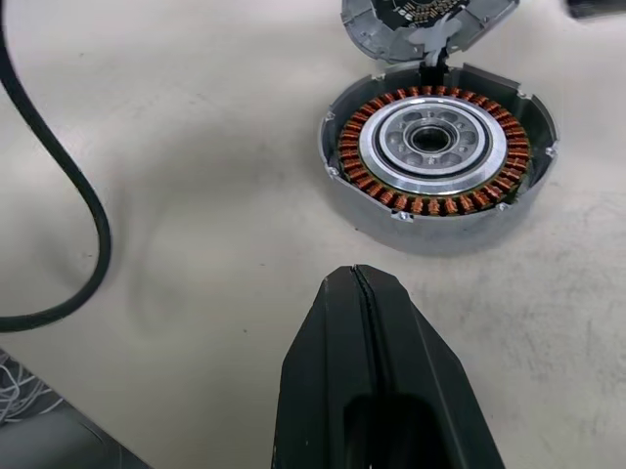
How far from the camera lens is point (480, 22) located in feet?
0.572

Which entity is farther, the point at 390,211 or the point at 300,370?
the point at 390,211

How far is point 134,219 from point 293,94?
0.113 meters

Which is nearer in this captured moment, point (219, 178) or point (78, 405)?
point (78, 405)

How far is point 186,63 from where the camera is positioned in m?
0.259

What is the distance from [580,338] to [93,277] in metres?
0.197

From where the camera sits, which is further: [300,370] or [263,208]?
[263,208]

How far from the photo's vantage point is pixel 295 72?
236 millimetres

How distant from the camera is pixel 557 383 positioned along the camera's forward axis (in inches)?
4.93

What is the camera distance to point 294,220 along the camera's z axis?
0.581 ft

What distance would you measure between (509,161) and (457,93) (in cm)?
4.5

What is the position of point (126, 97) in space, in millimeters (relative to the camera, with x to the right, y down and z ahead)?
(-118, -89, 247)

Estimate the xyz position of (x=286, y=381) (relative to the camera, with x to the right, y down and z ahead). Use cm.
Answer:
(-0.4, 2.5, 6.6)

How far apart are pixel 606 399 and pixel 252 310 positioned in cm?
12.4

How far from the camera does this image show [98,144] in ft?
0.736

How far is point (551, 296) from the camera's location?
0.141 m

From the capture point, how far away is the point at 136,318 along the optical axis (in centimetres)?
16.1
